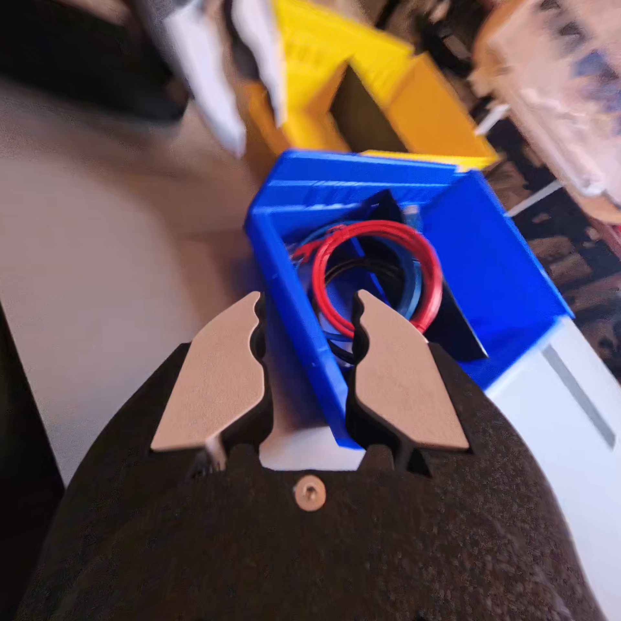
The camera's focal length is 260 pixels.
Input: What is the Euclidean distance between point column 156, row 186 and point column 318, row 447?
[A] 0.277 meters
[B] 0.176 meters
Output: A
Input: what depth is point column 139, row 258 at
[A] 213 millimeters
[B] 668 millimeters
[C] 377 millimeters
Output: A
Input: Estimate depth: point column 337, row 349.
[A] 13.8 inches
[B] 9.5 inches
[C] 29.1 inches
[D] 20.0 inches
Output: B
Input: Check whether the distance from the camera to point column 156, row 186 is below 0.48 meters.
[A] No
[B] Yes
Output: B
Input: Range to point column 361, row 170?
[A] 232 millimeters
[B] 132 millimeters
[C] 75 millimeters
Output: A
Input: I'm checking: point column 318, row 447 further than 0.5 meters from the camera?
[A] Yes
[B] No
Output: B
